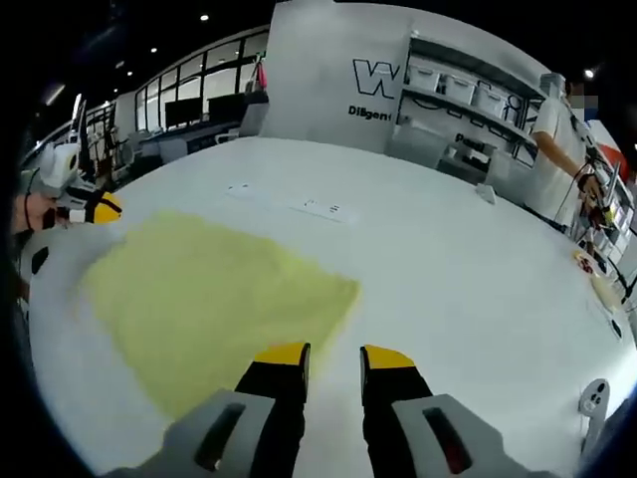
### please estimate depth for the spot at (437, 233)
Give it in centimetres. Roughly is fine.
about 34 centimetres

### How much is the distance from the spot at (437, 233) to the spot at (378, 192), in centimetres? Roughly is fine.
about 17 centimetres

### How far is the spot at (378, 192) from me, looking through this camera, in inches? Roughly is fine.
about 18 inches

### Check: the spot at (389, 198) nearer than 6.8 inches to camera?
no

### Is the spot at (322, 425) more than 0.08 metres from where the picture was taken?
yes

